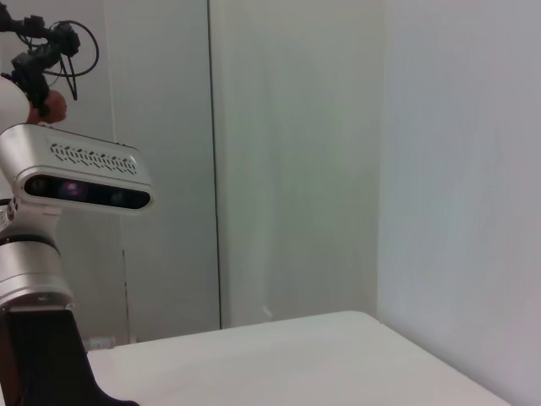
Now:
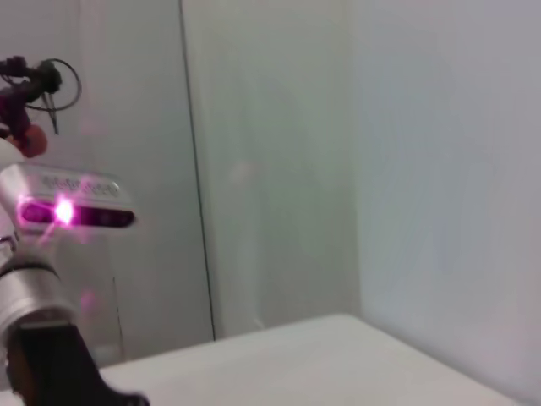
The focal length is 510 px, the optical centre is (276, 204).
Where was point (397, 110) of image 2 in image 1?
[434, 97]
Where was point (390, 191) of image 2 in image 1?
[419, 186]
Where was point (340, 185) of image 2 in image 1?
[362, 176]
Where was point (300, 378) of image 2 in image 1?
[307, 379]
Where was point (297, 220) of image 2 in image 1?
[314, 209]
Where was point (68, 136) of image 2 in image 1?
[86, 107]
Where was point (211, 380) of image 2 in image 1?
[212, 373]
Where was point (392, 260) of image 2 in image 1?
[415, 260]
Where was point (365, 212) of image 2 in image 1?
[389, 206]
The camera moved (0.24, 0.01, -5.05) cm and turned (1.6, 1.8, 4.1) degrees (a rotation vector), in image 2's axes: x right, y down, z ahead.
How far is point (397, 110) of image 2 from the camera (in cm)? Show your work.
In image 1: (434, 97)
Lens distortion: small
With the camera's turn undone = (434, 97) rotated by (-1.6, -1.8, -4.1) degrees = (408, 102)
Shift in x = 408 − 397 = 11 px
Pixels from centre = 408 − 276 = 132 px
Depth = (focal length × move right − pixels from centre × move ahead) ÷ shift = (510 × 0.24 − 132 × (-5.05)) ÷ 11 = (122.4 − (-666.6)) ÷ 11 = 789 ÷ 11 = 71.7 cm
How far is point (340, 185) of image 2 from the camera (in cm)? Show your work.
In image 1: (362, 176)
Lens distortion: small
With the camera's turn undone = (362, 176) rotated by (-1.6, -1.8, -4.1) degrees = (344, 185)
Shift in x = 344 − 340 = 4 px, too small to triangulate
Depth by eye ≈ 106.6 cm
